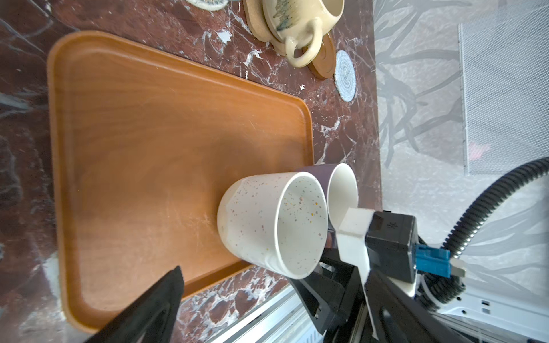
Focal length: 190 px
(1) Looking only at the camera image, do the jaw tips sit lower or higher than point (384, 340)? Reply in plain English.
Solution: The jaw tips are higher in the camera image.
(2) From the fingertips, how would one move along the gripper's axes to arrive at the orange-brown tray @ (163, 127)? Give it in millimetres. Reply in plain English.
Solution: Along the gripper's own axes, the orange-brown tray is offset from the fingertips by 106 millimetres to the left, 38 millimetres up and 126 millimetres forward.
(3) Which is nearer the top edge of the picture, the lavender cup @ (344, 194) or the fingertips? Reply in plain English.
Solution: The lavender cup @ (344, 194) is closer to the top edge than the fingertips.
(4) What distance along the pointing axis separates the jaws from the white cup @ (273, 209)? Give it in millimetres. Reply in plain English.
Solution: Depth-wise, along the approach, the white cup @ (273, 209) lies in front of the fingers by 63 millimetres.
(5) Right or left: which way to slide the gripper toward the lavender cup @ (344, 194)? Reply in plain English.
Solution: To bring the tool in line with the lavender cup @ (344, 194), nudge it right.
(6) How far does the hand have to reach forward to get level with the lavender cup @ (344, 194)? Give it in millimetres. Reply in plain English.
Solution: The forward offset of the lavender cup @ (344, 194) from the gripper's fingertips along the approach axis is 186 millimetres.
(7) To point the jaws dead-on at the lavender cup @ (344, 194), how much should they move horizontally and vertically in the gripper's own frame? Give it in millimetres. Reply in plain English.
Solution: In the end effector's frame, pointing the fingers straight at the lavender cup @ (344, 194) calls for a shift of 111 millimetres to the right and 76 millimetres down.
